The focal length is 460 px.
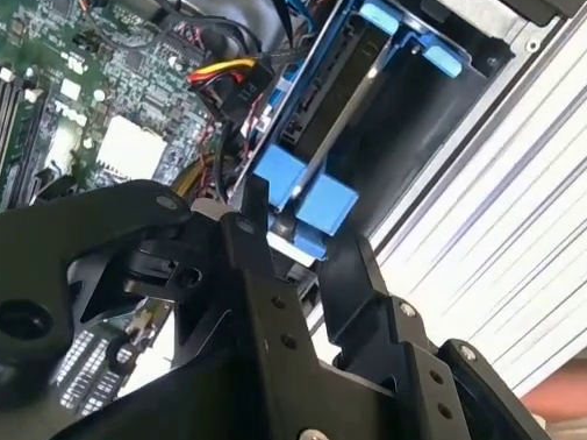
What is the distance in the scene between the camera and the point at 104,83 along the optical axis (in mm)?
345

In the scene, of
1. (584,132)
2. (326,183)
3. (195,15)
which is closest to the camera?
(326,183)

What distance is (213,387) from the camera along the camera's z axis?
73 mm

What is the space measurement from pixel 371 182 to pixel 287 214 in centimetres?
5.2

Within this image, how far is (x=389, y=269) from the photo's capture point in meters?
0.418

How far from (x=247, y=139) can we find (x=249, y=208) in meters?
0.179

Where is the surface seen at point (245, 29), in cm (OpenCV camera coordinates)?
(-3.3, -13.1, 32.3)

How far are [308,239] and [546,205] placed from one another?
0.250m

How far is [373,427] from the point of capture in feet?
0.262

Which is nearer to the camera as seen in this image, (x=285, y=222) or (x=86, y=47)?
(x=285, y=222)

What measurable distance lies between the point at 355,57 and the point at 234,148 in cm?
13.0

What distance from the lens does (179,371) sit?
0.239ft

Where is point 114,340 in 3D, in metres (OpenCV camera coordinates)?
(-0.166, 0.112, 0.417)

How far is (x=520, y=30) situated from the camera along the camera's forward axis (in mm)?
172

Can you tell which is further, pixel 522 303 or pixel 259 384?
pixel 522 303

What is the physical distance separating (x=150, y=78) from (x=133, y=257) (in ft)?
0.903

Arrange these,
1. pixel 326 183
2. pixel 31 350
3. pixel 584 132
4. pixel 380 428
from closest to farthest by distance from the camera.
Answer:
1. pixel 31 350
2. pixel 380 428
3. pixel 326 183
4. pixel 584 132

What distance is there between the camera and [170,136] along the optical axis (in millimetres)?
359

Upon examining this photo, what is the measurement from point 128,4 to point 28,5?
0.235 feet

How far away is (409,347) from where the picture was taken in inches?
3.85

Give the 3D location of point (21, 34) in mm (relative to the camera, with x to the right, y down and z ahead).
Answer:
(-197, -134, 335)

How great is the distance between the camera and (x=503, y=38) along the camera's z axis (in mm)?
174

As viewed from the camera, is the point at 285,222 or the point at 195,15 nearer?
the point at 285,222
